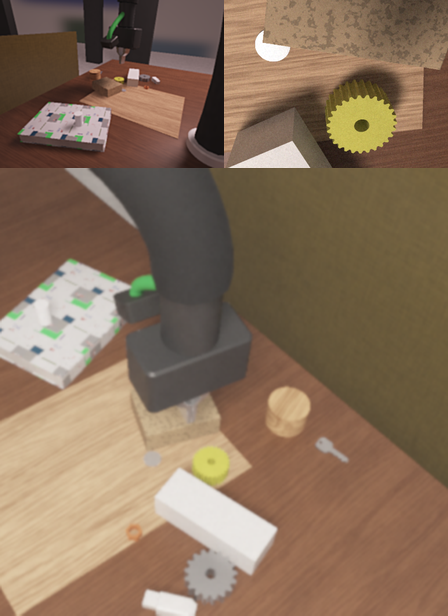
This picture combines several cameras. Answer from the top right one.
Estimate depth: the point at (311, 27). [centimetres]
14.4 centimetres.
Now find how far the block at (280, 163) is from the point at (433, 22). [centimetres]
11.3 centimetres.
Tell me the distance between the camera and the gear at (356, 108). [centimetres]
18.2 centimetres.
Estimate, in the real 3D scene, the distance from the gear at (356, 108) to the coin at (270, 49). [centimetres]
6.2 centimetres.
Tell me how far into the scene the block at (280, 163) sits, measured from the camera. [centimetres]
17.7 centimetres.
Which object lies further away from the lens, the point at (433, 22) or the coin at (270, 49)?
The coin at (270, 49).
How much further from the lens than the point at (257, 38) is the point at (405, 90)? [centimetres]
2.7 centimetres.
